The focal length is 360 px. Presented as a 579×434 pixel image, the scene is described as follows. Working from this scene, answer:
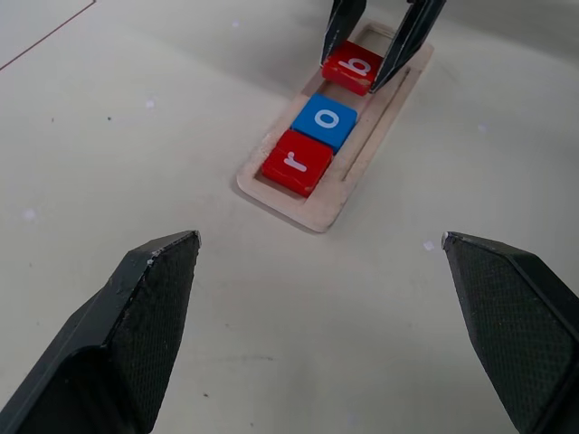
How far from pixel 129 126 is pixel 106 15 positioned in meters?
0.10

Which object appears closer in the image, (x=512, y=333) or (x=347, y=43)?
(x=512, y=333)

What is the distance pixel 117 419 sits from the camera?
0.203 feet

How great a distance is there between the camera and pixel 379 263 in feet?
0.60

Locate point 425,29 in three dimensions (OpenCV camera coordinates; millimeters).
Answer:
(78, -108, 202)

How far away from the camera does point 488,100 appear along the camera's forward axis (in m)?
0.24

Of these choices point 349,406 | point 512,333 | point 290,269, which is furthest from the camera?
point 290,269

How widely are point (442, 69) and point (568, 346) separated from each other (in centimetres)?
23.5

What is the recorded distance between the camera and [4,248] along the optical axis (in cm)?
17.8

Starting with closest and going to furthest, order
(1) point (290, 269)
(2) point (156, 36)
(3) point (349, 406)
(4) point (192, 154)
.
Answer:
(3) point (349, 406), (1) point (290, 269), (4) point (192, 154), (2) point (156, 36)

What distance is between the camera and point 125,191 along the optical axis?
0.20 metres

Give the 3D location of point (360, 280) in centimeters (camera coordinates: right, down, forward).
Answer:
(3.5, 3.2, 17.9)

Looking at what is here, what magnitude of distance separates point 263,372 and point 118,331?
112 millimetres

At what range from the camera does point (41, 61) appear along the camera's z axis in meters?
0.23

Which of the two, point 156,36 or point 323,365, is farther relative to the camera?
point 156,36

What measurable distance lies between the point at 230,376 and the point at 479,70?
0.25 metres

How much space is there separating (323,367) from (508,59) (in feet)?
0.82

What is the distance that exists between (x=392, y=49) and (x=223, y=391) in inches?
7.91

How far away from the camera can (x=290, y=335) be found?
166 mm

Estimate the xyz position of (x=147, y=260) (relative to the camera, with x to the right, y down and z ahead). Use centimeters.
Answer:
(-2.9, 0.9, 7.2)

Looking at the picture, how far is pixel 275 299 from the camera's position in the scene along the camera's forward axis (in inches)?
6.85

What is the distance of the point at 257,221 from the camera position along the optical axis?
0.631 feet
